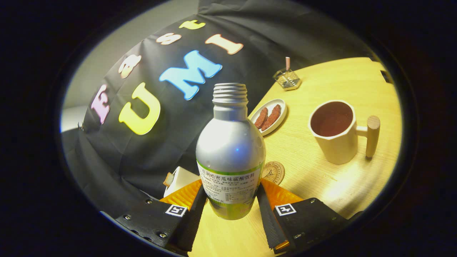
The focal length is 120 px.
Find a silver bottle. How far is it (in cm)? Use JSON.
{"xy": [230, 152], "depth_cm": 8.2}
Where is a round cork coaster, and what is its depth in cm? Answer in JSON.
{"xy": [273, 168], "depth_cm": 28.7}
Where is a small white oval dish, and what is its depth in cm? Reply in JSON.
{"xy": [270, 104], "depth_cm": 56.3}
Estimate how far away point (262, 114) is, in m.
0.54
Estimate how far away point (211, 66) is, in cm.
66.1
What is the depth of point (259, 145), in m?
0.09
